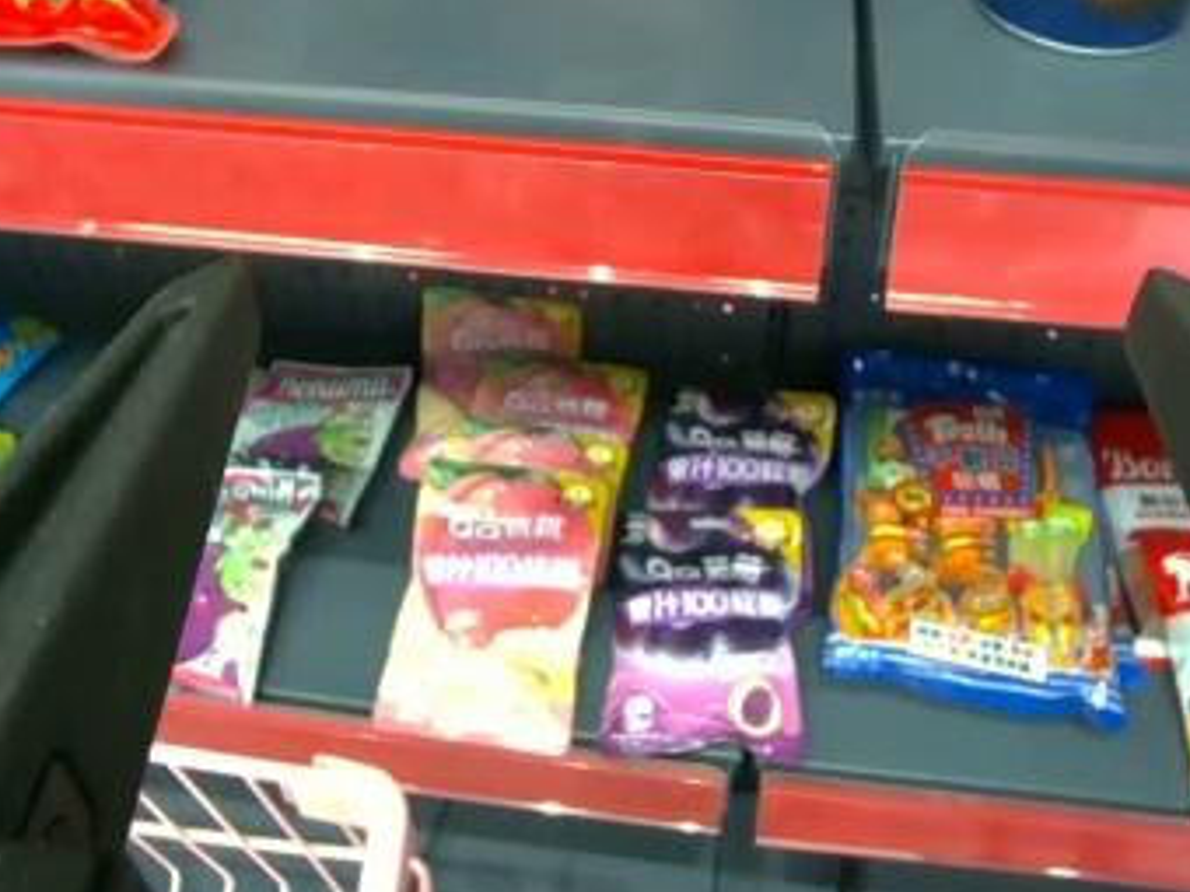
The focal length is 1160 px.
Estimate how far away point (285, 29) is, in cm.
37.2
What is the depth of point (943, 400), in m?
0.744
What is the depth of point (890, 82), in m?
0.355
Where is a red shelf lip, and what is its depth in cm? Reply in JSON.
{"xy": [425, 197], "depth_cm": 34.3}
